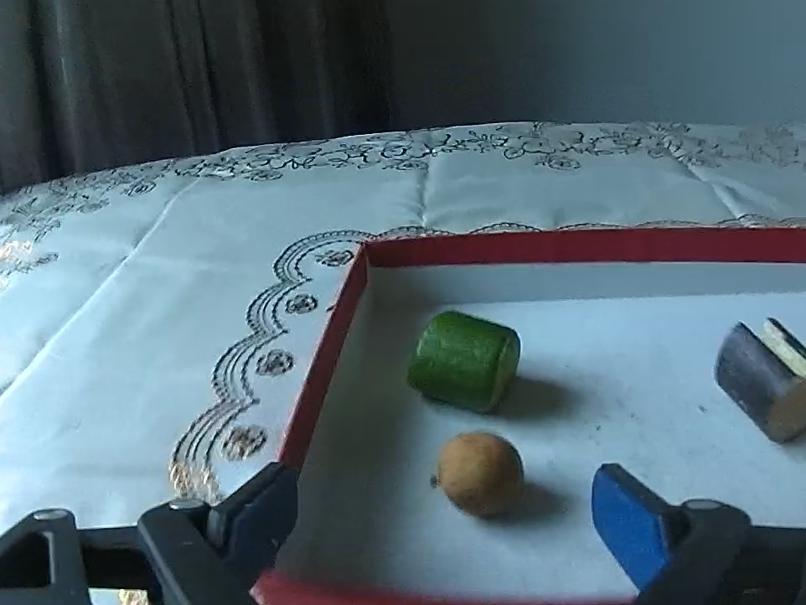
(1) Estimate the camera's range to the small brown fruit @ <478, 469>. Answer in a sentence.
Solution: The camera sees the small brown fruit @ <478, 469> at a depth of 179mm.
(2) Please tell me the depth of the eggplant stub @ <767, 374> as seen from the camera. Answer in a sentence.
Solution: The camera sees the eggplant stub @ <767, 374> at a depth of 195mm.
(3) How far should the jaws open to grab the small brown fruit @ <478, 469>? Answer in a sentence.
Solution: The real width of the small brown fruit @ <478, 469> is roughly 26mm.
